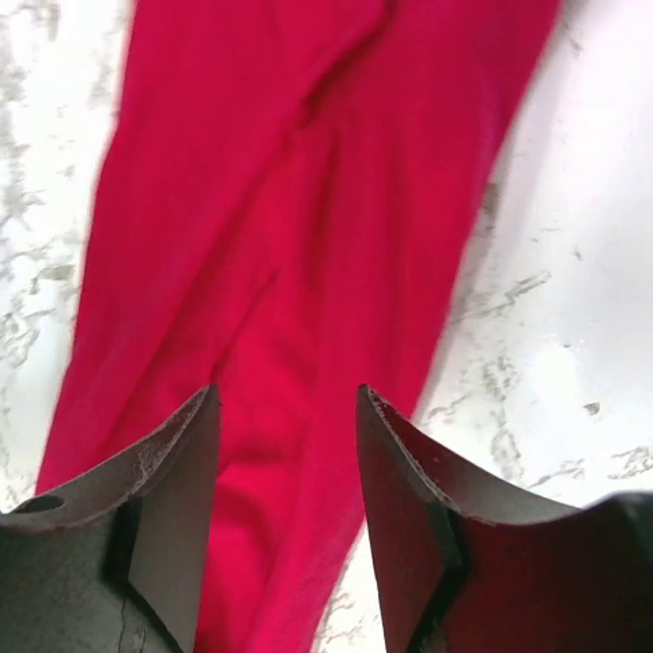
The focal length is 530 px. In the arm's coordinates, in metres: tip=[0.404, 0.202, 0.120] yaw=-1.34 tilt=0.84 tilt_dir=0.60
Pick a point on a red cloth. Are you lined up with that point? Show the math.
Red cloth: pixel (304, 148)
Where the gripper would land if lowered vertically: (365, 357)
Gap right in the picture ≈ -0.026 m
Gap up in the picture ≈ 0.089 m
Picture right, in the arm's axes = (cos(yaw), sin(yaw)) = (cos(-1.34), sin(-1.34)) = (0.229, -0.973)
Picture up, in the arm's axes = (-sin(yaw), cos(yaw)) = (0.973, 0.229)
Move = gap right * picture right + gap up * picture up = -0.026 * (0.229, -0.973) + 0.089 * (0.973, 0.229) = (0.081, 0.046) m
Goal = tip + move = (0.404, 0.202) + (0.081, 0.046) = (0.485, 0.248) m
Distance to move = sqrt(0.081^2 + 0.046^2) = 0.093 m
Lined up (within 0.02 m)? 0.093 >= 0.02, so no
